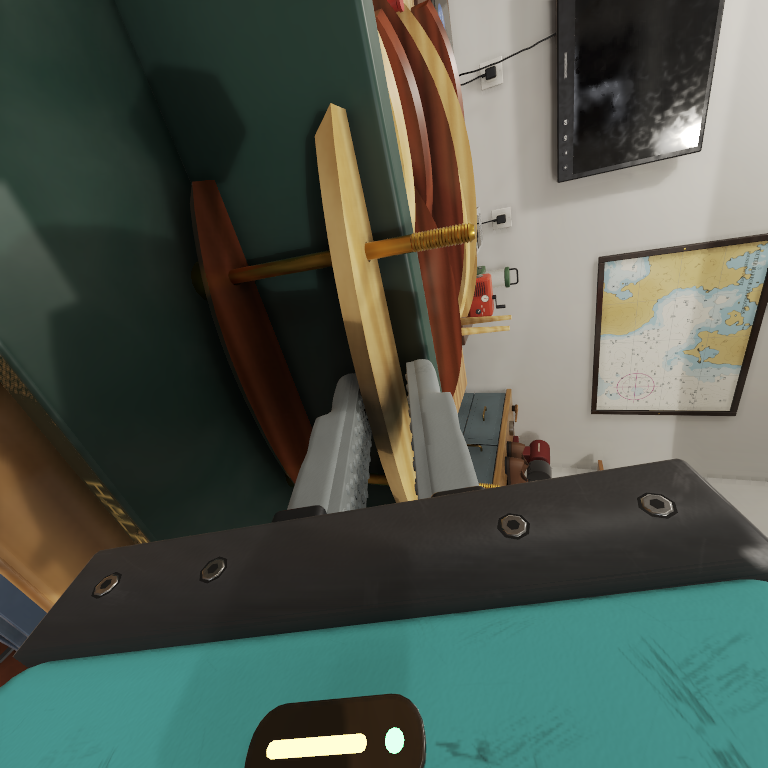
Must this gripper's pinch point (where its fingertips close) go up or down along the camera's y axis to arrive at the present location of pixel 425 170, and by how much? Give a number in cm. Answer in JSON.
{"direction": "up", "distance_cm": 21.1}

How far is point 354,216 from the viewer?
0.116 meters

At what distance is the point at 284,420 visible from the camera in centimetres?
17.9

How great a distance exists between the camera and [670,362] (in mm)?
1736

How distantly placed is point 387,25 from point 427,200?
14.0cm

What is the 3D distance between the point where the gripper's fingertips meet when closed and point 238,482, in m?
0.085

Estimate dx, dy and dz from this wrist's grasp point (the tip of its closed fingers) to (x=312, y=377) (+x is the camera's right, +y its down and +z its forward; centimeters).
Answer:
(-3.8, -0.5, 2.8)

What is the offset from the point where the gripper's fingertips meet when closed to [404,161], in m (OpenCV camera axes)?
(0.014, -0.177, 0.135)

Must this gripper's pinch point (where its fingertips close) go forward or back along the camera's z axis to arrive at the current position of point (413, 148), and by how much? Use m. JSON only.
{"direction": "forward", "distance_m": 0.198}

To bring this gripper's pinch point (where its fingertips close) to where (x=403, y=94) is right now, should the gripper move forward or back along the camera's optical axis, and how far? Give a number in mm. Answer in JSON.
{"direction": "forward", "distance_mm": 178}

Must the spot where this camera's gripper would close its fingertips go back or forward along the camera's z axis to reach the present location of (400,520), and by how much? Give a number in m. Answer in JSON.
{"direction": "back", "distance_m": 0.091}

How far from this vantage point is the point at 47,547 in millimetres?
117

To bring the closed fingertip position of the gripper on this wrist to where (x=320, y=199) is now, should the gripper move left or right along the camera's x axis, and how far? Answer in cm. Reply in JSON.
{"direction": "left", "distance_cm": 2.5}

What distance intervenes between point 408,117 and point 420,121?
0.012m

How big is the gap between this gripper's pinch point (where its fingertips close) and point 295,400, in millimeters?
59

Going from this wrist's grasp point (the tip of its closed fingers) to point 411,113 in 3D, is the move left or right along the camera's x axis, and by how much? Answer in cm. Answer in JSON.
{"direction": "right", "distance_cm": 2.3}

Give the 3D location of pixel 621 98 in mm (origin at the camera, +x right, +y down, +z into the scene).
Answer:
(838, -1007, 1281)

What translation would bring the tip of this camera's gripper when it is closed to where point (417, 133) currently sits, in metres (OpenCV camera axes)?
(0.030, -0.238, 0.190)

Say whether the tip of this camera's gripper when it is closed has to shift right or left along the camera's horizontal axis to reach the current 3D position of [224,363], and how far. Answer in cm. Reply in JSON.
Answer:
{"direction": "left", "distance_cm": 7.4}
